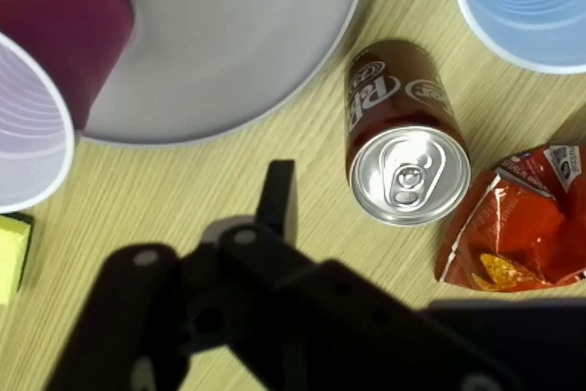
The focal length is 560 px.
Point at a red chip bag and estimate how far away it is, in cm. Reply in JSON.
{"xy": [525, 243], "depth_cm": 33.4}
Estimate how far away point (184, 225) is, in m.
0.394
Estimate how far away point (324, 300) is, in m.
0.090
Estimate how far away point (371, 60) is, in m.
0.305
